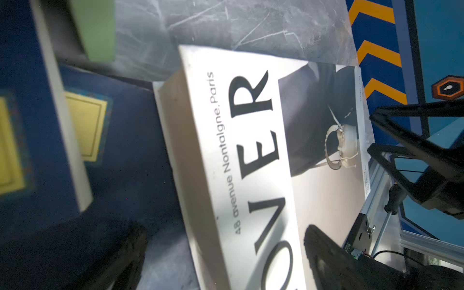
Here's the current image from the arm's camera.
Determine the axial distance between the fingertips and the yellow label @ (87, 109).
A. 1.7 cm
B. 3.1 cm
A.
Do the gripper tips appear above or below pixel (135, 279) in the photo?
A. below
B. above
B.
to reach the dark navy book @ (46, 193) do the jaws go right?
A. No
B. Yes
A.
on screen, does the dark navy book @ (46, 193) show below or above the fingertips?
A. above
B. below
A.
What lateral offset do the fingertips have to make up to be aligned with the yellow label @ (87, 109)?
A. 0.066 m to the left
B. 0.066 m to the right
A.
